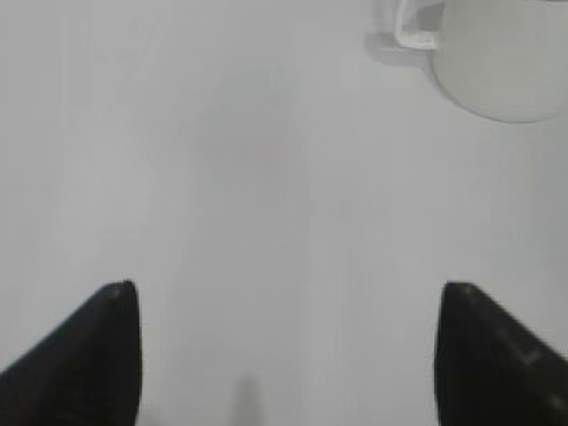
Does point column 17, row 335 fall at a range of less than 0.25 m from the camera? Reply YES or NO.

NO

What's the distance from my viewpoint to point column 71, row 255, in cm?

34.1 cm

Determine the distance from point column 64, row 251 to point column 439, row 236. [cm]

18.9 cm

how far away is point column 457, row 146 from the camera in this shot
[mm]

385 mm

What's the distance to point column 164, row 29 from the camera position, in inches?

17.7 in

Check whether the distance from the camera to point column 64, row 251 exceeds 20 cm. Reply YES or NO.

YES

